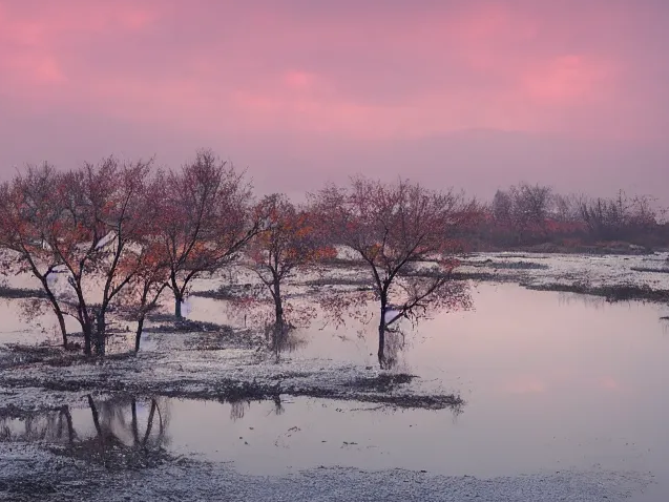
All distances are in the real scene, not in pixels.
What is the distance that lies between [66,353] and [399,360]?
10.8 meters

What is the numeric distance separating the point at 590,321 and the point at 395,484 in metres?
26.0

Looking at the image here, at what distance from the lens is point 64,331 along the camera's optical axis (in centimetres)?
2548

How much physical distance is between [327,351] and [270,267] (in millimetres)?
9850

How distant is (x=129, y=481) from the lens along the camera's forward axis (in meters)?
13.2

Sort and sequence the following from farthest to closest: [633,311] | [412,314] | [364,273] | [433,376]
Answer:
1. [364,273]
2. [633,311]
3. [412,314]
4. [433,376]

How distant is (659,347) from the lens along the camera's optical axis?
30.7 meters

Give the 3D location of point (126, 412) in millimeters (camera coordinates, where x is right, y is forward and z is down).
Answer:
(-4842, 17875, 3759)

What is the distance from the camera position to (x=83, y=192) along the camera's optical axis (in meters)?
25.4

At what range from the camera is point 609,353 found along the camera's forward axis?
29231 mm

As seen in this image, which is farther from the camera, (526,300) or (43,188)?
(526,300)

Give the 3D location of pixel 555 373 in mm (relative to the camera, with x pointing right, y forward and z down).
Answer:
(6922, 25407, 3881)

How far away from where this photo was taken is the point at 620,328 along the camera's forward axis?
35.4 m

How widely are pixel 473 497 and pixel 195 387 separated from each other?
928 centimetres

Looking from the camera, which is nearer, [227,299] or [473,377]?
[473,377]

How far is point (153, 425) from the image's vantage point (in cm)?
1687

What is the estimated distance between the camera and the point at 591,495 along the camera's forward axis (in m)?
13.8

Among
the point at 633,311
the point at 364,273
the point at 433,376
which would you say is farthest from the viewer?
the point at 364,273

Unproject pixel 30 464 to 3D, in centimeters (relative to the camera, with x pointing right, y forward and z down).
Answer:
(-542, 1354, 382)

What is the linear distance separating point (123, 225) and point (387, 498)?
52.9 ft

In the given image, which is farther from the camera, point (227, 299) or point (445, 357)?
point (227, 299)

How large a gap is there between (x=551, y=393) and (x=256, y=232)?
16.7m

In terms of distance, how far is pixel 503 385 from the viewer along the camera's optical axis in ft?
75.5
